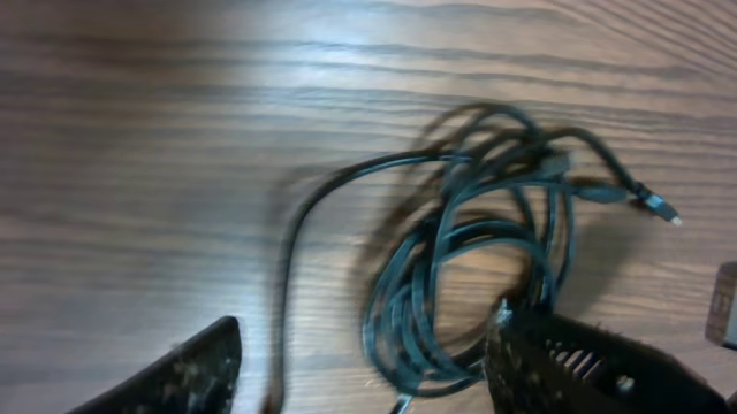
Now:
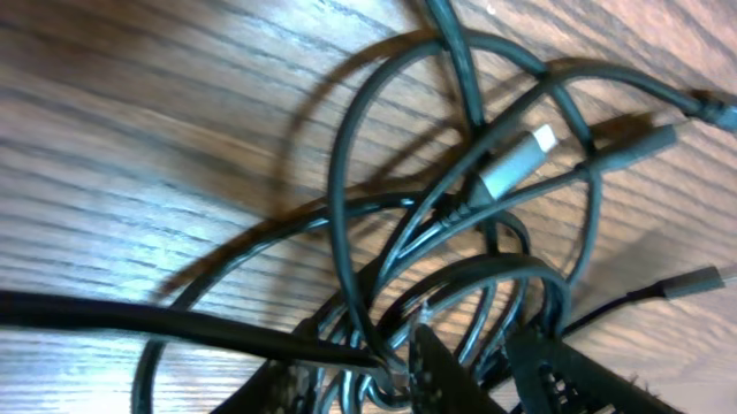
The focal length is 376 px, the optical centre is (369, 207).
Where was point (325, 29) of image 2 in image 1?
[311, 158]
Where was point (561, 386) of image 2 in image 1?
[545, 343]
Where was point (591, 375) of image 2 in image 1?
[562, 329]
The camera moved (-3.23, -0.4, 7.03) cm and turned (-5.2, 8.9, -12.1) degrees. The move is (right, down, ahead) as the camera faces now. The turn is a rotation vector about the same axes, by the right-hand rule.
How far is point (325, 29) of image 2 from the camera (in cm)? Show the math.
Same point in image 1: (311, 158)
Lens distortion: small
Without the rotation = (311, 158) rotated by (5.2, -8.9, 12.1) degrees = (264, 102)
Parallax in y = 102 - 29 = 73 px
Pixels from centre = 102 - 207 = -105 px
Depth = (focal length * move down - pixels from centre * move ahead) / parallax = (376 * (-0.4) - (-105) * 7.03) / 73 = (-150.4 - (-738.15)) / 73 = 587.75 / 73 = 8.1 cm
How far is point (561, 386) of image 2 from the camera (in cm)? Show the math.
Same point in image 1: (545, 343)
Lens distortion: small
Without the rotation = (545, 343) rotated by (5.2, -8.9, 12.1) degrees = (449, 325)
Parallax in x = 449 - 561 = -112 px
Pixels from centre = 449 - 369 = 80 px
Depth = (focal length * move right - pixels from centre * move ahead) / parallax = (376 * (-3.23) - 80 * 7.03) / (-112) = (-1214.48 - 562.4) / (-112) = -1776.88 / (-112) = 15.9 cm
